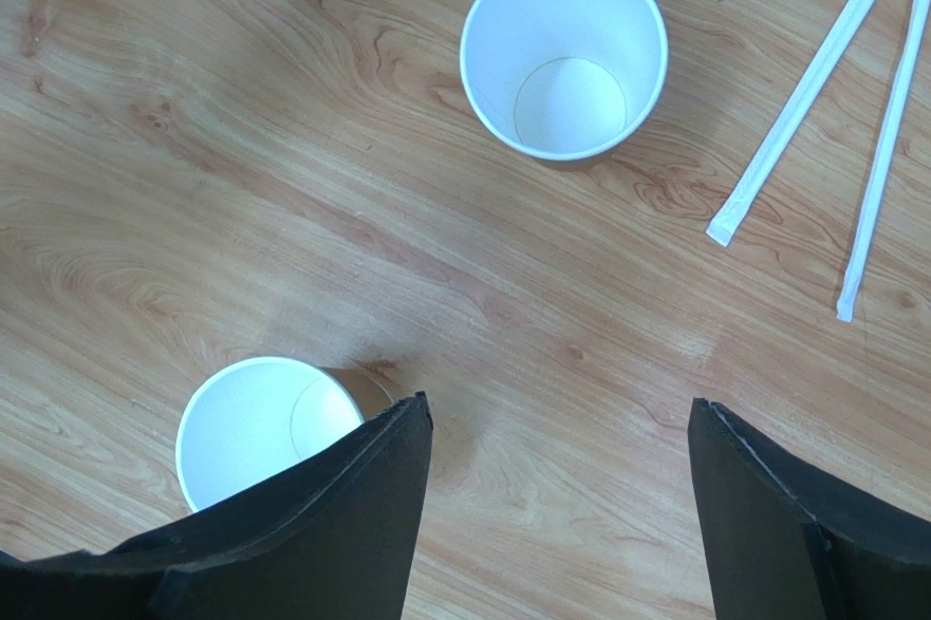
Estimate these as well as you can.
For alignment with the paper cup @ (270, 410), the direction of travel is left.
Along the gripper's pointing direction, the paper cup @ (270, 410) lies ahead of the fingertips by 11.5cm.
